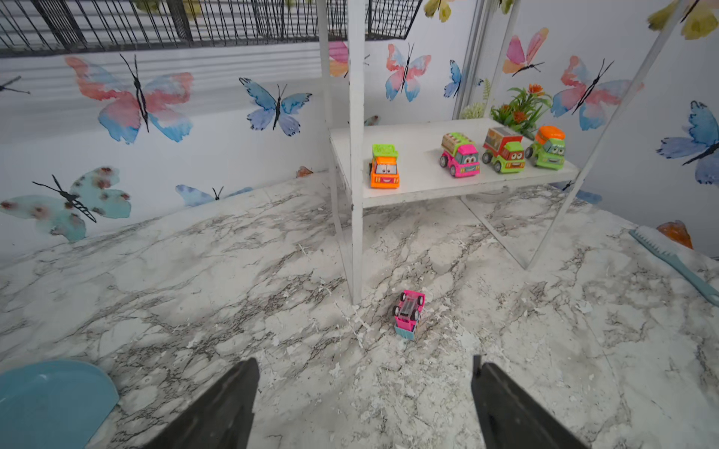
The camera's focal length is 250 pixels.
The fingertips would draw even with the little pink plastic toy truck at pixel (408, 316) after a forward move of 16.9 cm.
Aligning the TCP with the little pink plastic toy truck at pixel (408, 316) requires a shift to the right.
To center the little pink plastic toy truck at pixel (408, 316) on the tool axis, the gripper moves 5.6 cm to the right and 14.2 cm down.
